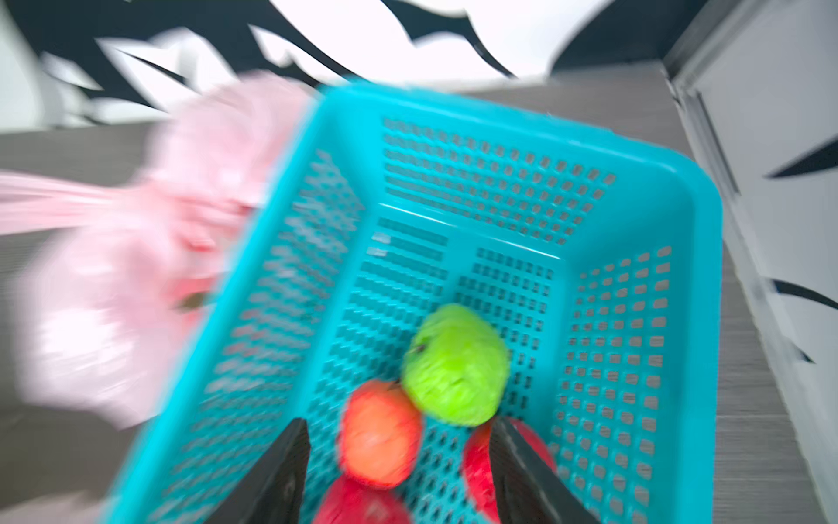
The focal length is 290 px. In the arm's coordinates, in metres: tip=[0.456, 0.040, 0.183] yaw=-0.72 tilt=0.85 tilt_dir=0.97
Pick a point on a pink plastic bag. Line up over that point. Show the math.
Pink plastic bag: at (115, 284)
Where the gripper would land: (432, 410)
Offset right in the picture ≈ -0.191 m
Offset up in the picture ≈ 0.066 m
Picture right, in the arm's axes = (cos(yaw), sin(yaw)) = (cos(-0.72), sin(-0.72)) = (0.752, -0.659)
Picture up, in the arm's axes = (-sin(yaw), cos(yaw)) = (0.659, 0.752)
Move = offset right × picture right + offset up × picture up = -0.191 × (0.752, -0.659) + 0.066 × (0.659, 0.752) = (-0.100, 0.176) m
New position = tip + move = (0.456, 0.040) + (-0.100, 0.176) = (0.356, 0.216) m
Distance to move = √((-0.100)² + 0.176²) = 0.202 m
Lined up before moving (within 0.02 m)? 0.202 ≥ 0.02, so no
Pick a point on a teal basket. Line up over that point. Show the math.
Teal basket: at (440, 199)
Where the gripper would land: (432, 410)
Offset right in the picture ≈ 0.009 m
Offset up in the picture ≈ 0.170 m
Picture right, in the arm's axes = (cos(yaw), sin(yaw)) = (cos(-0.72), sin(-0.72)) = (0.752, -0.659)
Picture up, in the arm's axes = (-sin(yaw), cos(yaw)) = (0.659, 0.752)
Move = offset right × picture right + offset up × picture up = 0.009 × (0.752, -0.659) + 0.170 × (0.659, 0.752) = (0.119, 0.122) m
New position = tip + move = (0.456, 0.040) + (0.119, 0.122) = (0.575, 0.162) m
Distance to move = √(0.119² + 0.122²) = 0.170 m
Lined up before moving (within 0.02 m)? 0.170 ≥ 0.02, so no
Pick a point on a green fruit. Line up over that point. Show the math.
Green fruit: at (455, 366)
Where the gripper would land: (432, 410)
Offset right in the picture ≈ 0.016 m
Offset up in the picture ≈ 0.024 m
Picture right, in the arm's axes = (cos(yaw), sin(yaw)) = (cos(-0.72), sin(-0.72)) = (0.752, -0.659)
Picture up, in the arm's axes = (-sin(yaw), cos(yaw)) = (0.659, 0.752)
Move = offset right × picture right + offset up × picture up = 0.016 × (0.752, -0.659) + 0.024 × (0.659, 0.752) = (0.028, 0.008) m
New position = tip + move = (0.456, 0.040) + (0.028, 0.008) = (0.484, 0.048) m
Distance to move = √(0.028² + 0.008²) = 0.029 m
Lined up before moving (within 0.02 m)? 0.029 ≥ 0.02, so no
